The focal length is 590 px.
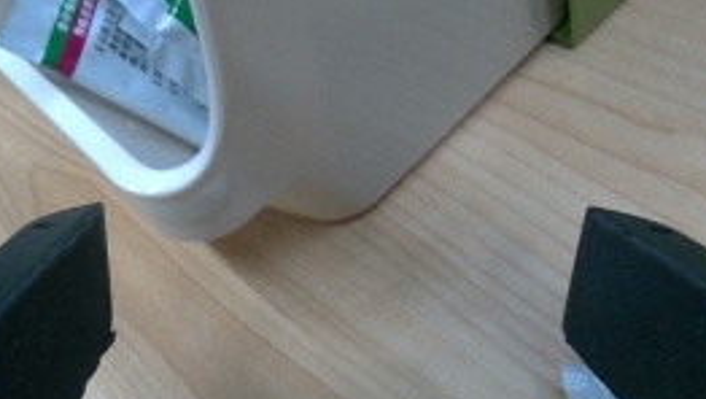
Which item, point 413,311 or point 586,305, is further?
point 413,311

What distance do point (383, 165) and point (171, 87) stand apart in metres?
0.06

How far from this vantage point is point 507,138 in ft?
0.58

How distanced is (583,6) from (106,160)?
143 mm

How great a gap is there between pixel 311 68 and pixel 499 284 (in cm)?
7.4

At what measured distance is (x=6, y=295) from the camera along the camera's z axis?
0.202 ft

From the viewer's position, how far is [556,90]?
187 mm

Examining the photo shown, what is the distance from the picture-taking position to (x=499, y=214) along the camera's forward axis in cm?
16.2

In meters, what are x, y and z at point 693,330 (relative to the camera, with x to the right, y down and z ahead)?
(0.041, 0.016, 0.076)

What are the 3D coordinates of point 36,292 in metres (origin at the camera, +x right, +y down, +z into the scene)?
(-0.038, 0.011, 0.066)

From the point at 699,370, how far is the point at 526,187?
0.310 feet

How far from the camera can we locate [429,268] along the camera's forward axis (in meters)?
0.15

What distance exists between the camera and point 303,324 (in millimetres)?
146

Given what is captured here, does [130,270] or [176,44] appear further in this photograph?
[130,270]

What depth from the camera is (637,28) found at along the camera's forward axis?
0.20 meters

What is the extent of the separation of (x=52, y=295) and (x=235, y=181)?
0.04m

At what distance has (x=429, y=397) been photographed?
0.438 ft

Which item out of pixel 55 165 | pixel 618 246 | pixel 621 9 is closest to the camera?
pixel 618 246

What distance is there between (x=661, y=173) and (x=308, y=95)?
105 mm

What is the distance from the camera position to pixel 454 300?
0.483 feet

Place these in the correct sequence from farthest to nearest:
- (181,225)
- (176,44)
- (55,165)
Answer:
(55,165)
(176,44)
(181,225)

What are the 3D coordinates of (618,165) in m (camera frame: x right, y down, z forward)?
(0.071, -0.009, 0.168)

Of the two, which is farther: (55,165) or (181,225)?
(55,165)
